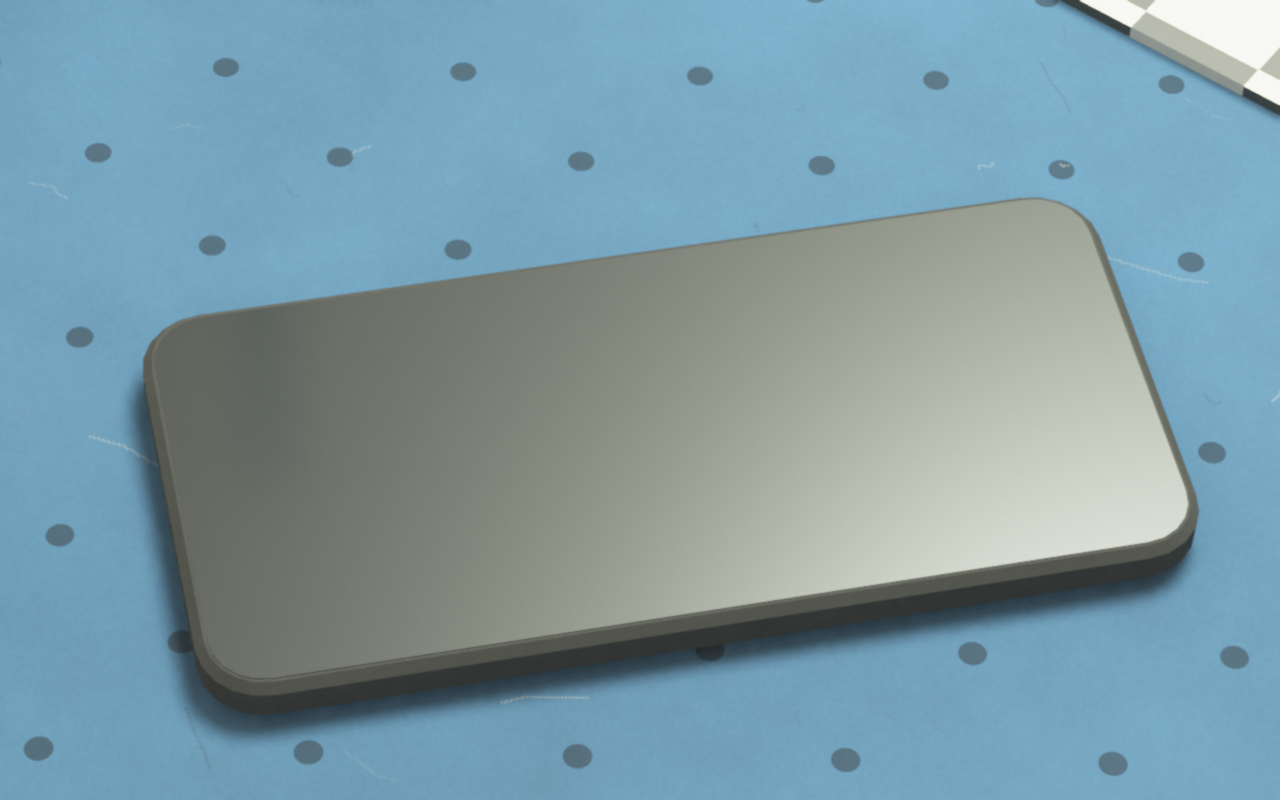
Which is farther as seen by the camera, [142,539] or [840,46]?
[840,46]

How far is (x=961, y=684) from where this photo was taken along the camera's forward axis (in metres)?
0.693

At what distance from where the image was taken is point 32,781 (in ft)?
2.217

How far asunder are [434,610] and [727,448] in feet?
0.186

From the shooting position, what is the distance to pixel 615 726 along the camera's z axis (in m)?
0.685

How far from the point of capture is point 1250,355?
0.737 metres

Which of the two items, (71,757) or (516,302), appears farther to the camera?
(516,302)

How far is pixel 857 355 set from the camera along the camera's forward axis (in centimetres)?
72.4

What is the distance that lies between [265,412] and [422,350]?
2.8cm

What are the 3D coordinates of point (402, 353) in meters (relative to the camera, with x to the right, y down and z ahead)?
(-0.039, -0.008, 0.721)

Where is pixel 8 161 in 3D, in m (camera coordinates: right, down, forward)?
(-0.108, -0.041, 0.756)

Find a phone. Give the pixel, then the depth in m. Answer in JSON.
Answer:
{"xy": [658, 453], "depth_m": 0.709}

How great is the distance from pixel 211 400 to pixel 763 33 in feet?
0.427

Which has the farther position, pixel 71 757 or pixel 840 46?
pixel 840 46

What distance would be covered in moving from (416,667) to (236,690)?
0.028 metres

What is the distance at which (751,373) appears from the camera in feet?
2.364

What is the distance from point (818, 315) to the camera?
0.729 m

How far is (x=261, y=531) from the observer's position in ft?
2.287
